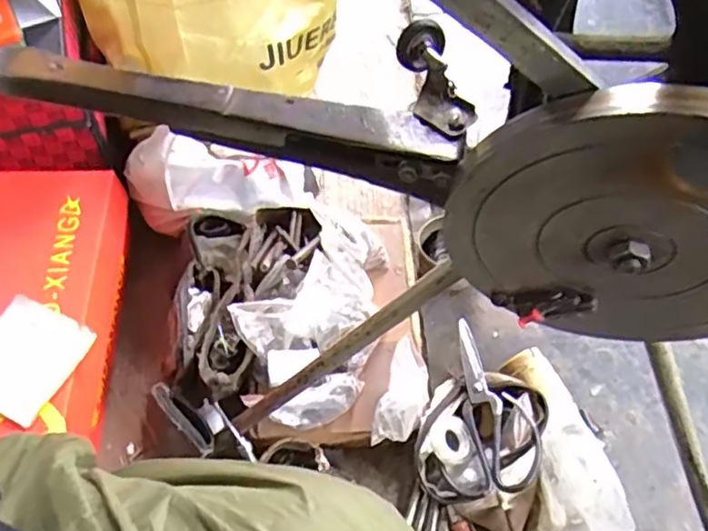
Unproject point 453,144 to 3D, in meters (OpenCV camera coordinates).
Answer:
(0.050, -0.061, 0.325)

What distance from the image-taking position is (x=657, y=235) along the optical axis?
11.44 inches

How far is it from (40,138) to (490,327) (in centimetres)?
54.3

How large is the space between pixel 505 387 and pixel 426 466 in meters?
0.11

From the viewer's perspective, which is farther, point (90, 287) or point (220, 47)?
point (220, 47)

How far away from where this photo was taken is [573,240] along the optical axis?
30.7cm

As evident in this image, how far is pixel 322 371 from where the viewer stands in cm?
49.7

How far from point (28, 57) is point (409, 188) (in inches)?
8.50

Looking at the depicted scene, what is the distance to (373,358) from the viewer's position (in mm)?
660

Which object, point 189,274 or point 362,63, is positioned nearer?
point 189,274

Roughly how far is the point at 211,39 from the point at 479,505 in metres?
0.56

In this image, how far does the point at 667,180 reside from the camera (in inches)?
10.21

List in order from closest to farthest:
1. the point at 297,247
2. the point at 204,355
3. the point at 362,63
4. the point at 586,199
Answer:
the point at 586,199 < the point at 204,355 < the point at 297,247 < the point at 362,63

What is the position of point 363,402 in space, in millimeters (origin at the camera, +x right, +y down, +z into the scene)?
(9, 135, 640)

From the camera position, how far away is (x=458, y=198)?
30.2 centimetres

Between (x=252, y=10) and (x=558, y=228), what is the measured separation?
504 millimetres

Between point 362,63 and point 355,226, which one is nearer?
point 355,226

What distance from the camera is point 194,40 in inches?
27.67

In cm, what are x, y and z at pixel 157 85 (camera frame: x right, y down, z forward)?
(-10.3, -9.5, 34.1)

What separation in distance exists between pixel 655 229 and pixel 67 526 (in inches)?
11.02

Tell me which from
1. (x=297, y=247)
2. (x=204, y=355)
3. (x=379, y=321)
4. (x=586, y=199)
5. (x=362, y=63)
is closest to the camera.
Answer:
(x=586, y=199)

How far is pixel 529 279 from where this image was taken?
343mm

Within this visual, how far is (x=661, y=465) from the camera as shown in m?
0.68
